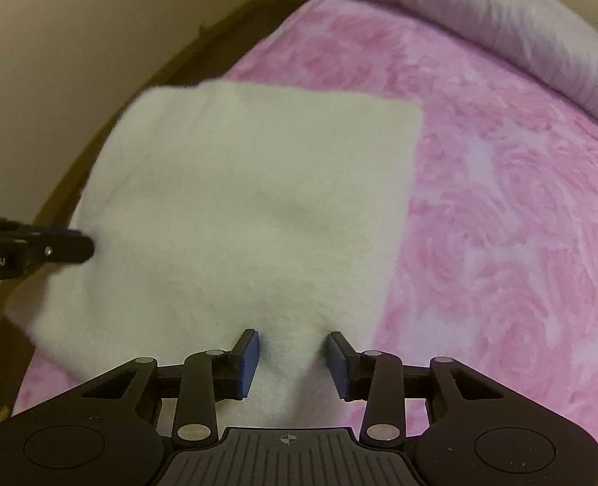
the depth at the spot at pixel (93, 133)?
84.5cm.

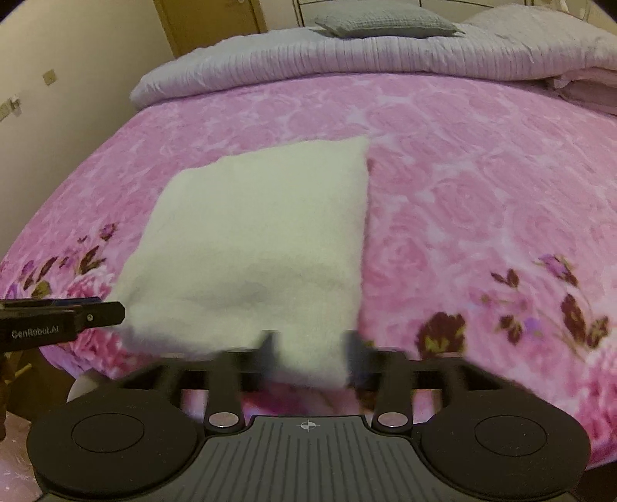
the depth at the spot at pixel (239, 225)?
25.5cm.

